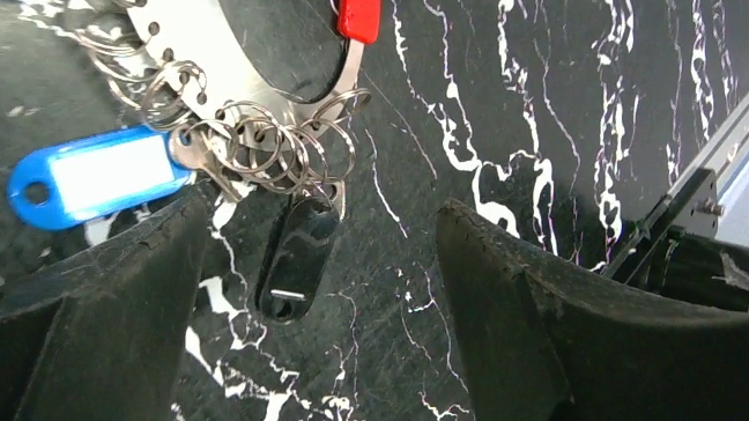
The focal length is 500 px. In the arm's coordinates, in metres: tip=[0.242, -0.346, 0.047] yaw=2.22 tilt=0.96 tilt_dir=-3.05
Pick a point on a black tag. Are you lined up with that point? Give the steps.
Black tag: pixel (296, 256)
Going straight down, the gripper lands at: (269, 192)
Gap right in the image ≈ 0.009 m
Gap up in the image ≈ -0.024 m
Image right, in the arm's axes = (cos(yaw), sin(yaw)) = (cos(2.22), sin(2.22)) = (-0.605, 0.797)
Image up, in the arm's axes = (-sin(yaw), cos(yaw)) = (-0.797, -0.605)
Move = gap right * image right + gap up * image up = 0.009 * (-0.605, 0.797) + (-0.024) * (-0.797, -0.605) = (0.014, 0.022) m
New position = tip + move = (0.242, -0.346) + (0.014, 0.022) = (0.256, -0.324) m
Distance to move = sqrt(0.014^2 + 0.022^2) = 0.026 m
Lined up (within 0.02 m)? 0.026 >= 0.02, so no
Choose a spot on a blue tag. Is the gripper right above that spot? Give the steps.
Blue tag: pixel (83, 187)
Going straight down, the gripper lands at: (269, 192)
Gap right in the image ≈ -0.059 m
Gap up in the image ≈ 0.008 m
Image right, in the arm's axes = (cos(yaw), sin(yaw)) = (cos(2.22), sin(2.22)) = (-0.605, 0.797)
Image up, in the arm's axes = (-sin(yaw), cos(yaw)) = (-0.797, -0.605)
Move = gap right * image right + gap up * image up = -0.059 * (-0.605, 0.797) + 0.008 * (-0.797, -0.605) = (0.029, -0.052) m
New position = tip + move = (0.242, -0.346) + (0.029, -0.052) = (0.271, -0.398) m
Distance to move = sqrt(0.029^2 + (-0.052)^2) = 0.060 m
Lined up (within 0.02 m)? 0.060 >= 0.02, so no
